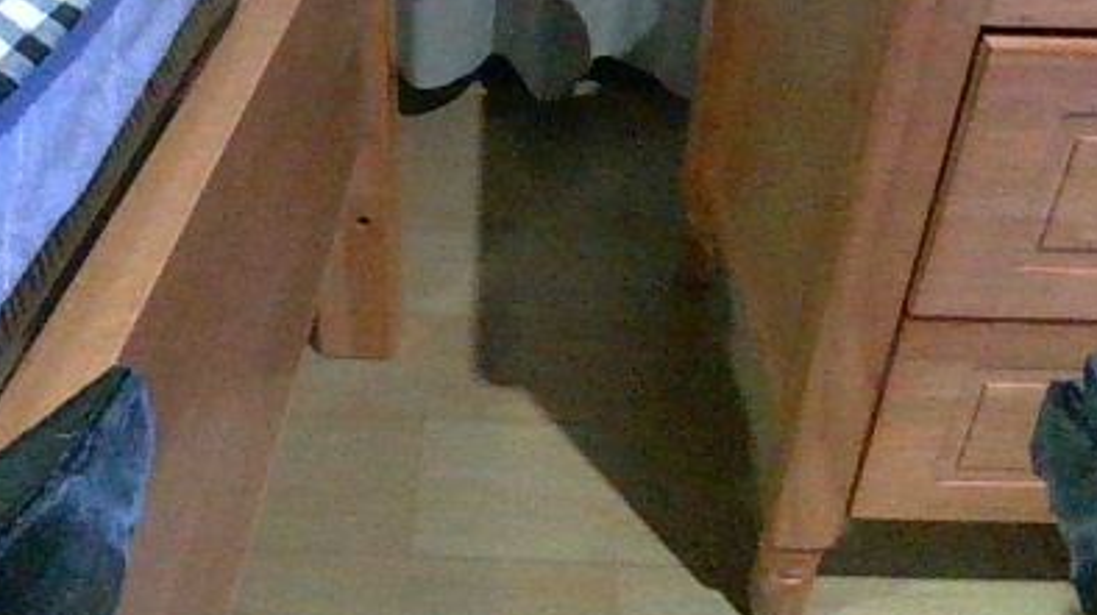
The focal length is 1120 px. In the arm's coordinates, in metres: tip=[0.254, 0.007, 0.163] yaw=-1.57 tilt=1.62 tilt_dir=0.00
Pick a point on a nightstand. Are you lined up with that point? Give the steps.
Nightstand: at (853, 26)
Where the gripper would land, going straight down: (570, 597)
Gap right in the picture ≈ 0.155 m
Gap up in the picture ≈ 0.383 m
Picture right, in the arm's axes = (cos(yaw), sin(yaw)) = (cos(-1.57), sin(-1.57)) = (0.001, -1.000)
Picture up, in the arm's axes = (-sin(yaw), cos(yaw)) = (1.000, 0.001)
Move = gap right × picture right + gap up × picture up = 0.155 × (0.001, -1.000) + 0.383 × (1.000, 0.001) = (0.383, -0.155) m
Target = tip + move = (0.254, 0.007) + (0.383, -0.155) = (0.637, -0.148) m
Length of the move = √(0.383² + (-0.155)²) = 0.413 m
Lined up (within 0.02 m)? 0.413 ≥ 0.02, so no
